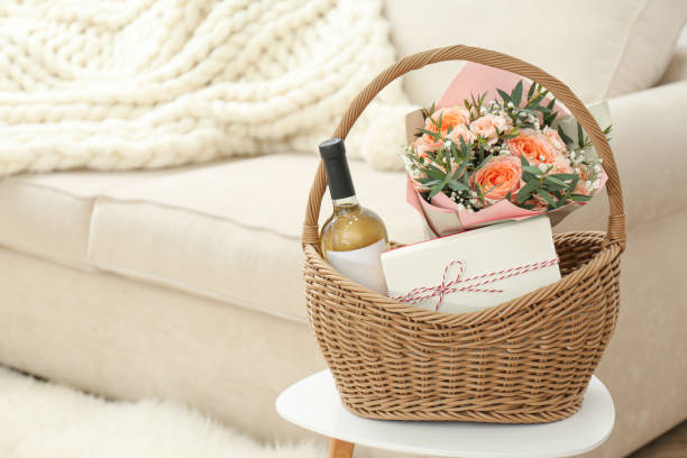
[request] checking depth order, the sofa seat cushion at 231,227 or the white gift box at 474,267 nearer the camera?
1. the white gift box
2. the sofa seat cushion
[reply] 1
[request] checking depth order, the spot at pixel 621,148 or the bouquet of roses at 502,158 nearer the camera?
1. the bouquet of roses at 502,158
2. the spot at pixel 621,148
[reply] 1
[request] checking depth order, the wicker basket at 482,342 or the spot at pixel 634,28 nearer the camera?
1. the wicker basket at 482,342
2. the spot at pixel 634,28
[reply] 1
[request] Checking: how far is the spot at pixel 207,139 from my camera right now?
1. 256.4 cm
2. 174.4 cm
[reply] 1
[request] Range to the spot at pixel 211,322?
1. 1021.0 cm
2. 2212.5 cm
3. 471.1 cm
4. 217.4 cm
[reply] 4
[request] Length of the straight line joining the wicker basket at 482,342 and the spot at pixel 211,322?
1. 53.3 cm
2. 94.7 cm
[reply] 2
